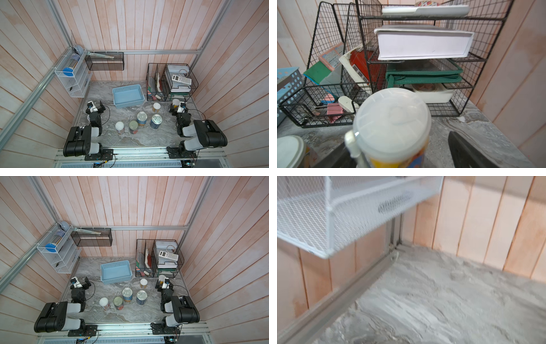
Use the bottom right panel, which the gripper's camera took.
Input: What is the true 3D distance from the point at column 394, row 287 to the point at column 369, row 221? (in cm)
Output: The distance is about 17.4 cm.
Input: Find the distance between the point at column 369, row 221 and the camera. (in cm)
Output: 23.1 cm.
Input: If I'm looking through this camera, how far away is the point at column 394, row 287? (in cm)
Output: Somewhere near 38.2 cm.
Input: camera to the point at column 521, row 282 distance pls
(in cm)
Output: Estimated at 43.5 cm.
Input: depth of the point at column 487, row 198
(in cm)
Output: Roughly 44.8 cm.
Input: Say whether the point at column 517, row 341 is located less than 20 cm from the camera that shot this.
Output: No
